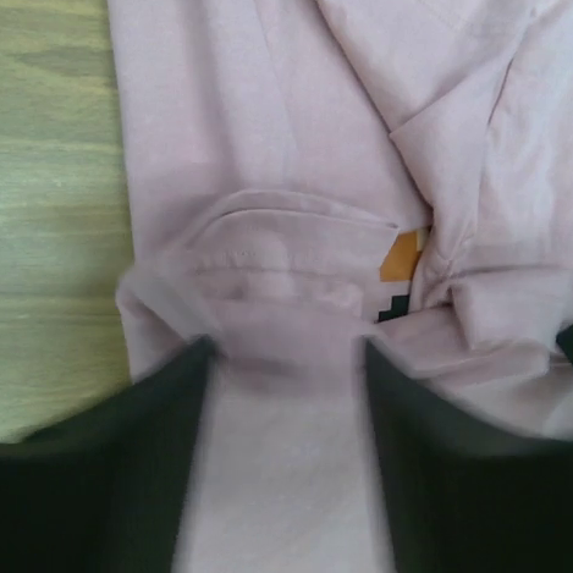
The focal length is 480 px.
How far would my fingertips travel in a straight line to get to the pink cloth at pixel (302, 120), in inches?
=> roughly 4.0 in
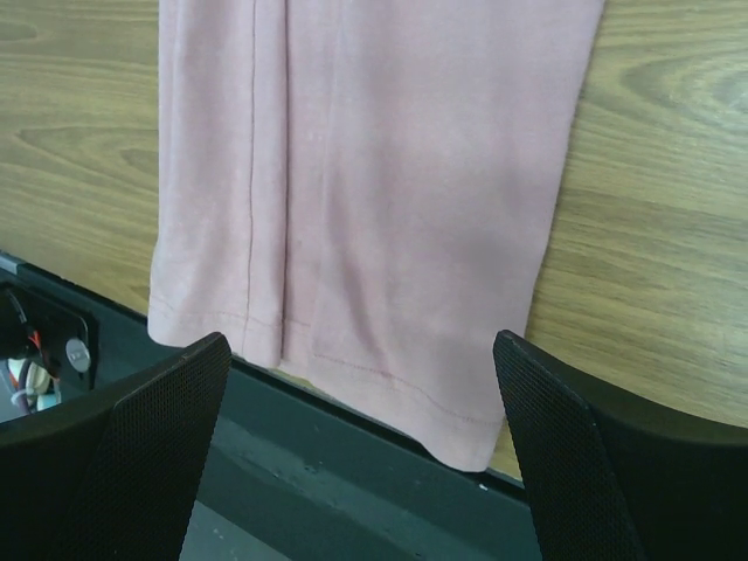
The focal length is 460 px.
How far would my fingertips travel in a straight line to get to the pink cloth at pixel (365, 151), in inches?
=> roughly 4.4 in
